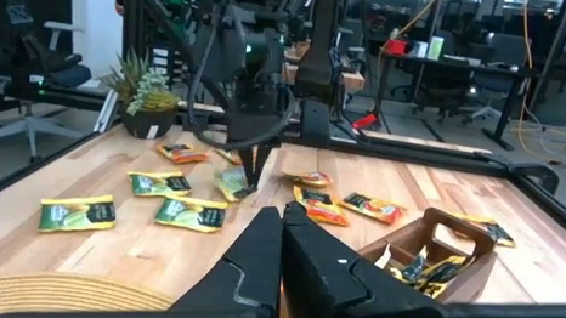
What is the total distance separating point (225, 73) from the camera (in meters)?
0.411

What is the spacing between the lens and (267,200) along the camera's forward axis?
0.524 meters

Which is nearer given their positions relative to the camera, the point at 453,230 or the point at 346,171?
the point at 453,230

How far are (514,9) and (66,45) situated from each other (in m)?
4.017

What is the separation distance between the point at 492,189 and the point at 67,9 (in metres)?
3.366

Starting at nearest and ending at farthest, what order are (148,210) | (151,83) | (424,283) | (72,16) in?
1. (424,283)
2. (148,210)
3. (151,83)
4. (72,16)

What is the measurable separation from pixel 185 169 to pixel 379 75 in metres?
3.486

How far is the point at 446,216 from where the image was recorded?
421mm

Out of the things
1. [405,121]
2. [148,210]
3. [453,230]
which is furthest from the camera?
[405,121]

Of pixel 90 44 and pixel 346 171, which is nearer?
pixel 346 171

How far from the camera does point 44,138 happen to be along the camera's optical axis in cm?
250.8

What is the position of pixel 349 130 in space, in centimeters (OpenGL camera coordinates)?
(13.1, 5.8, -81.7)

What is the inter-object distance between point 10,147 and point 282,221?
2.859 metres

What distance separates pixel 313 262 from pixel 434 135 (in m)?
3.818

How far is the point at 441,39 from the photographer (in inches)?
145.05

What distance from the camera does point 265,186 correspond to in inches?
22.20

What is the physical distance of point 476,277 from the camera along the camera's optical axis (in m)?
0.359

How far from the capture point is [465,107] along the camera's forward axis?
4.234 m

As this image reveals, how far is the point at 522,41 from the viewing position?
151.57 inches

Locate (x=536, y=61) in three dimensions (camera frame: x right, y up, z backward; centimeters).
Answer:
(249.4, 96.8, -412.4)

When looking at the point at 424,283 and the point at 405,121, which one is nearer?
the point at 424,283

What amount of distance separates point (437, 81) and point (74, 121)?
129.21 inches

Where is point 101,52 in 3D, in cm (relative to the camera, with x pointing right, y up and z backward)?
(-161.6, 94.5, -338.4)
